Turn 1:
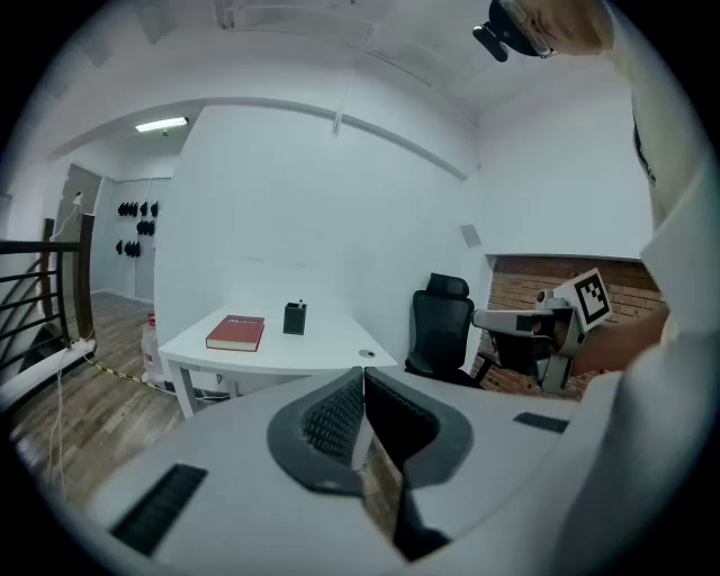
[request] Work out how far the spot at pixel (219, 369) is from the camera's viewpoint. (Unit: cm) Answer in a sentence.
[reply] The camera is separated from the spot at pixel (219, 369) by 36.8 centimeters.
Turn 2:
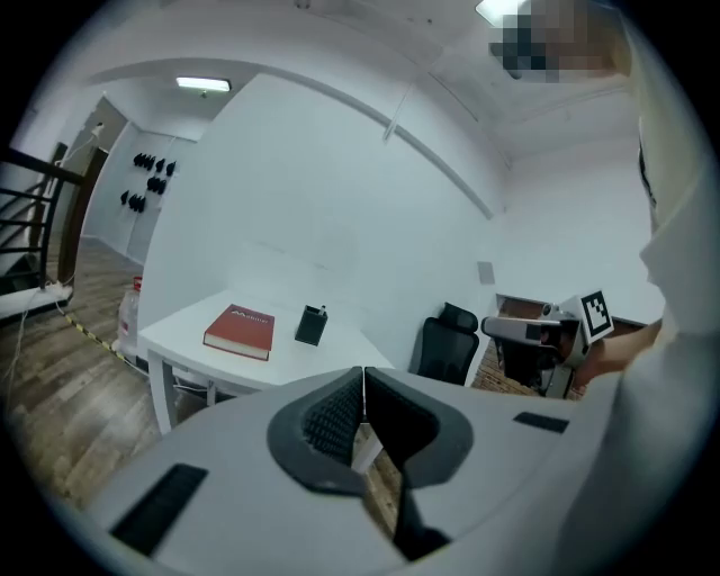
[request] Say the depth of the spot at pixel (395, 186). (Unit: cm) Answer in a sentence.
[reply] The spot at pixel (395, 186) sits 101.4 centimeters from the camera.
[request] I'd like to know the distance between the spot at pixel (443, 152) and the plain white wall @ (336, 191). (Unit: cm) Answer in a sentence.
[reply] The Euclidean distance from the spot at pixel (443, 152) to the plain white wall @ (336, 191) measures 99.1 centimeters.
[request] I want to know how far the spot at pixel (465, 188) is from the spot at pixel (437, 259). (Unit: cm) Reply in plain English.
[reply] Straight-line distance, the spot at pixel (465, 188) to the spot at pixel (437, 259): 74.3 centimeters.
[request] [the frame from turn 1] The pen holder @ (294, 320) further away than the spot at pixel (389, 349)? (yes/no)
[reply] no
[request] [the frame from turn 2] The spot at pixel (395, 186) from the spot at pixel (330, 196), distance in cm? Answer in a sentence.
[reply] Between the spot at pixel (395, 186) and the spot at pixel (330, 196), the distance is 45.0 centimeters.
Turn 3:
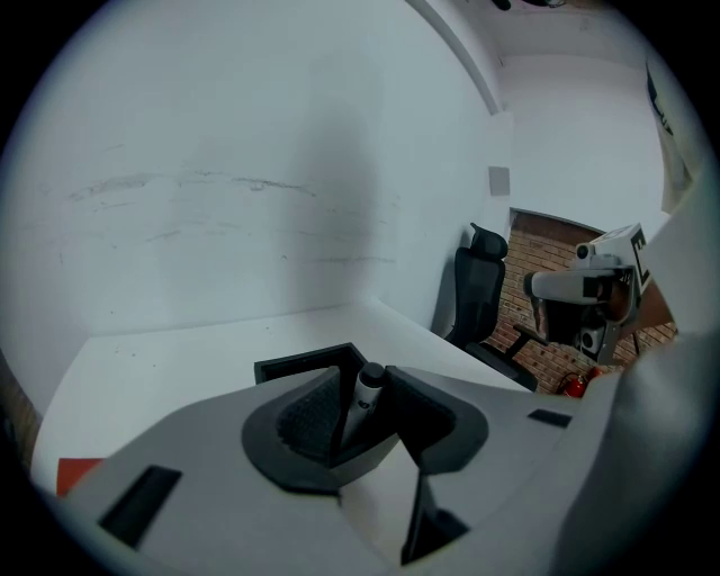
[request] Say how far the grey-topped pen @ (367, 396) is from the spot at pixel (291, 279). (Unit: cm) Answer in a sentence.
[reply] The actual distance between the grey-topped pen @ (367, 396) and the spot at pixel (291, 279) is close to 33.2 centimeters.
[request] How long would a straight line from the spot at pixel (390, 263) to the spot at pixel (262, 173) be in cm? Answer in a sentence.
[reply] From the spot at pixel (390, 263) to the spot at pixel (262, 173) it is 43.6 centimeters.
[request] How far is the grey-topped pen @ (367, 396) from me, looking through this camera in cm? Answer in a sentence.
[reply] The grey-topped pen @ (367, 396) appears at a camera distance of 9.1 centimeters.
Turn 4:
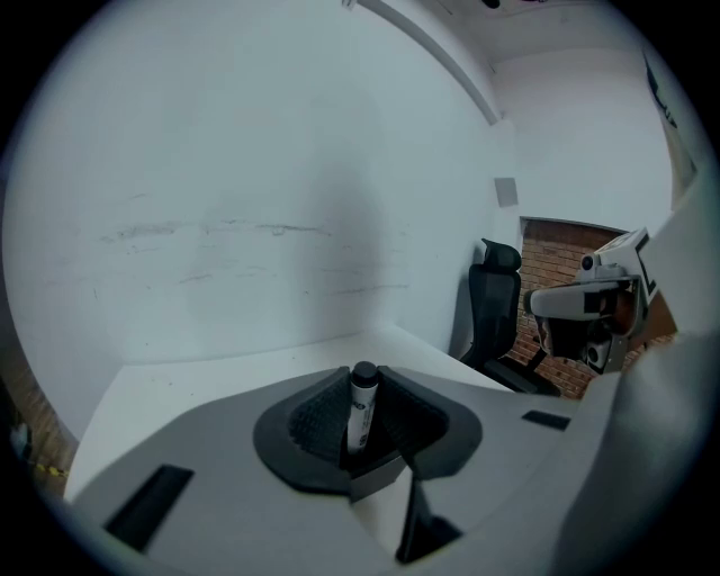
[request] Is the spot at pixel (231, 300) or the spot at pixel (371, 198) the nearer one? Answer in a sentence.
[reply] The spot at pixel (231, 300) and the spot at pixel (371, 198) differ in depth, and the closer of them is the spot at pixel (231, 300).
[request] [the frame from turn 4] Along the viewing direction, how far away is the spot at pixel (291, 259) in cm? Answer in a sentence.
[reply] The spot at pixel (291, 259) sits 35.6 centimeters from the camera.
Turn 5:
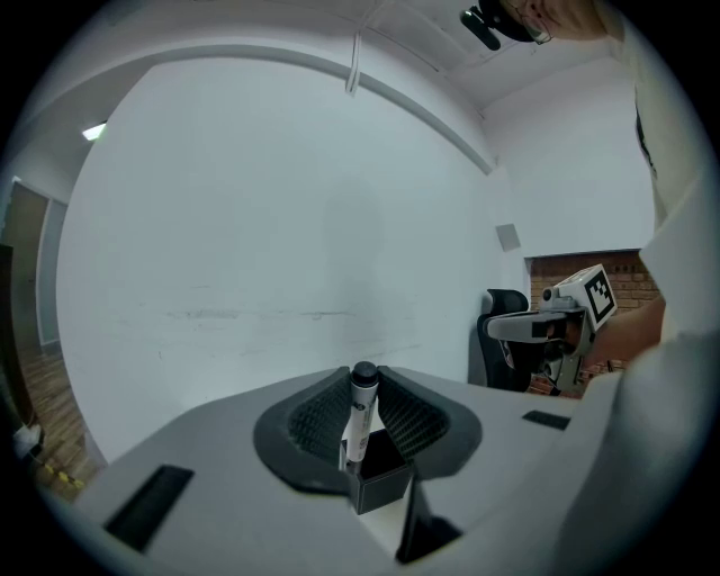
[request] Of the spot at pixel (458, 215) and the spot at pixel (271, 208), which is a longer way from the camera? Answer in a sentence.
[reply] Of the spot at pixel (458, 215) and the spot at pixel (271, 208), the one with the larger depth is the spot at pixel (458, 215).
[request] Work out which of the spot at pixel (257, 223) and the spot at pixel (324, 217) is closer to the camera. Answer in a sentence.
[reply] The nearer to the camera, of the spot at pixel (257, 223) and the spot at pixel (324, 217), is the spot at pixel (257, 223).
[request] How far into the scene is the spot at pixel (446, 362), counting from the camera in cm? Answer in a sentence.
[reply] The z-distance from the camera to the spot at pixel (446, 362) is 73.7 centimeters.
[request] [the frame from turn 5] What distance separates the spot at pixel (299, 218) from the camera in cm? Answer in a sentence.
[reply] The z-distance from the camera to the spot at pixel (299, 218) is 44.3 centimeters.
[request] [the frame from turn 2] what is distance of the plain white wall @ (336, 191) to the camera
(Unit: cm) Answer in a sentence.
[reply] Relative to the camera, the plain white wall @ (336, 191) sits at a depth of 88.6 centimeters.
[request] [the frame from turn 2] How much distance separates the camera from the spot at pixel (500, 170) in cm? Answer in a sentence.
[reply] The z-distance from the camera to the spot at pixel (500, 170) is 140.1 centimeters.
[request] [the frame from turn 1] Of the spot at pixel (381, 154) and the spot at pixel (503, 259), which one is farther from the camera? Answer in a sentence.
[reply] Measured from the camera, the farther of the spot at pixel (503, 259) and the spot at pixel (381, 154) is the spot at pixel (503, 259).
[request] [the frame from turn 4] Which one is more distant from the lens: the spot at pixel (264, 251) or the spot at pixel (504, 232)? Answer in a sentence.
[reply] Of the pair the spot at pixel (264, 251) and the spot at pixel (504, 232), the one farther out is the spot at pixel (504, 232).
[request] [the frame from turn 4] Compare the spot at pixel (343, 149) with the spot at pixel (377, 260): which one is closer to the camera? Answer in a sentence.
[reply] Of the spot at pixel (343, 149) and the spot at pixel (377, 260), nearest the camera position is the spot at pixel (343, 149).
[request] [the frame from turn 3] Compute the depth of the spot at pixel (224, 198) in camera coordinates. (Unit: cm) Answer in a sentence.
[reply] The estimated depth of the spot at pixel (224, 198) from the camera is 23.6 centimeters.
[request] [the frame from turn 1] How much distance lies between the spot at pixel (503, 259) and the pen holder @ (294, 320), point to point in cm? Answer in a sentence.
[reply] The pen holder @ (294, 320) lies at a distance from the spot at pixel (503, 259) of about 179.2 centimeters.
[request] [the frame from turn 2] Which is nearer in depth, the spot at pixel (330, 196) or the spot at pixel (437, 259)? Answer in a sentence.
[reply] Depth-wise, of the spot at pixel (330, 196) and the spot at pixel (437, 259), the nearer is the spot at pixel (330, 196).
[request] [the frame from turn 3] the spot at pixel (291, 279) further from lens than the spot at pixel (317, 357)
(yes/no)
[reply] yes
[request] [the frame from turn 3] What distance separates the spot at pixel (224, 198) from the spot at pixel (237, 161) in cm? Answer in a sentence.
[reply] Measured in 3D, the distance from the spot at pixel (224, 198) to the spot at pixel (237, 161) is 7.3 centimeters.
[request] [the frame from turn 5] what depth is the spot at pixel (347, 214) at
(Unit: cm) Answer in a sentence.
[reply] The camera depth at the spot at pixel (347, 214) is 51.0 centimeters.
